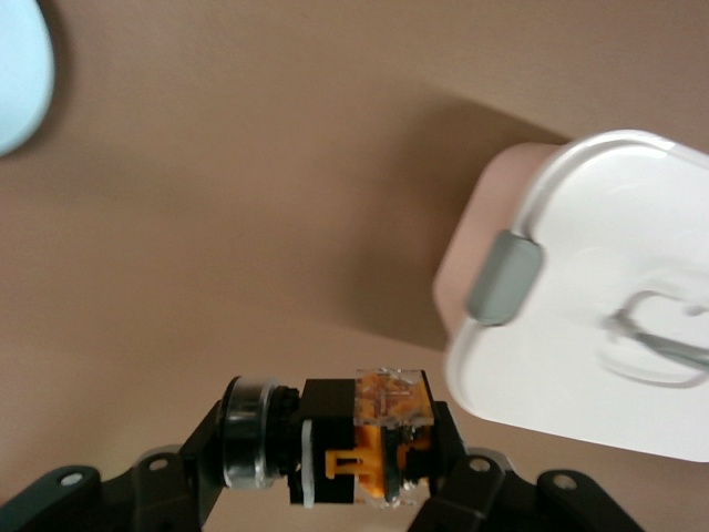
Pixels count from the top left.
In camera coordinates, the surface at (515, 376) has a depth of 32.6 centimetres.
The camera depth at the surface at (569, 378) is 33.4 centimetres.
The camera sees the surface at (168, 28) at a depth of 34.0 centimetres.
From where the picture was taken, the surface at (335, 88) is about 37.2 centimetres away.
